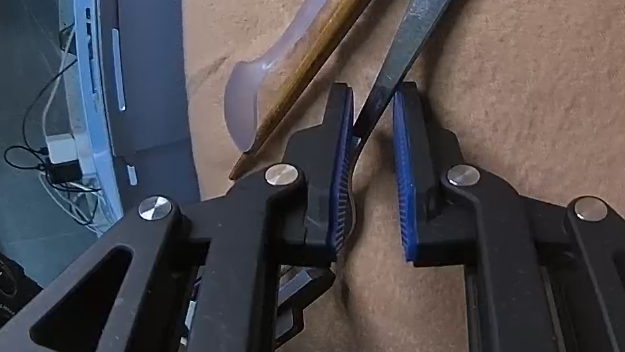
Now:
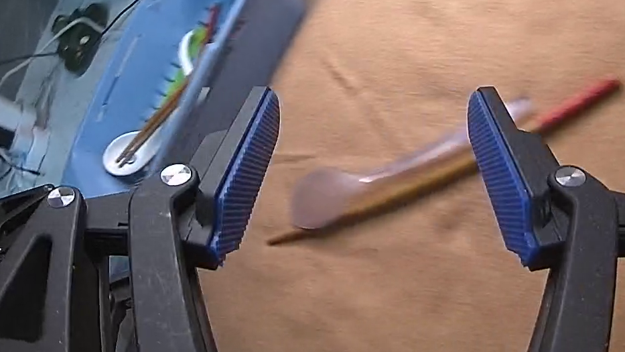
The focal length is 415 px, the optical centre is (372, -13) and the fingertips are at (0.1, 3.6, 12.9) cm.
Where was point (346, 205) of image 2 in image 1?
[265, 106]
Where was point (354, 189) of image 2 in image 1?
[264, 83]
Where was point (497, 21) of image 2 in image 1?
out of view
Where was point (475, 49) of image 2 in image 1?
out of view
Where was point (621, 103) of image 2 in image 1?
out of view
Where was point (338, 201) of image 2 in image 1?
[257, 104]
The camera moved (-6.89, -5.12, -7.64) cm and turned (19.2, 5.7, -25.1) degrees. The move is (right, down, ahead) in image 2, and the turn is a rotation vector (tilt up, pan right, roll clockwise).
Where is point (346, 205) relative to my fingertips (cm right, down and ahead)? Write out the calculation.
In image 1: (265, 106)
Lens distortion: large, but it mostly cancels out here
Without the rotation = (265, 106) rotated by (-19.2, -5.7, 25.1) degrees = (118, 200)
Disparity in x = 118 − 346 = -228 px
Pixels from centre = 118 − 372 = -254 px
Depth = (focal length × move right − pixels from centre × move ahead) ÷ disparity = (415 × (-6.89) − (-254) × (-7.64)) ÷ (-228) = (-2859.35 − 1940.56) ÷ (-228) = -4799.91 ÷ (-228) = 21.1 cm
Right of the camera ≈ -1.4 cm
Down from the camera ≈ 12.3 cm
Offset = (right, down, depth) − fingertips = (-1.4, 12.3, 21.1) − (0.1, 3.6, 12.9) = (-1.5, 8.7, 8.2) cm
Between the fingers? no
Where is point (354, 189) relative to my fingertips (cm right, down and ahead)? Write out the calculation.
In image 1: (264, 83)
Lens distortion: large, but it mostly cancels out here
Without the rotation = (264, 83) rotated by (-19.2, -5.7, 25.1) degrees = (133, 172)
Disparity in x = 133 − 354 = -221 px
Pixels from centre = 133 − 372 = -239 px
Depth = (focal length × move right − pixels from centre × move ahead) ÷ disparity = (415 × (-6.89) − (-239) × (-7.64)) ÷ (-221) = (-2859.35 − 1825.96) ÷ (-221) = -4685.31 ÷ (-221) = 21.2 cm
Right of the camera ≈ -1.0 cm
Down from the camera ≈ 11.2 cm
Offset = (right, down, depth) − fingertips = (-1.0, 11.2, 21.2) − (0.1, 3.6, 12.9) = (-1.1, 7.6, 8.3) cm
Between the fingers? no
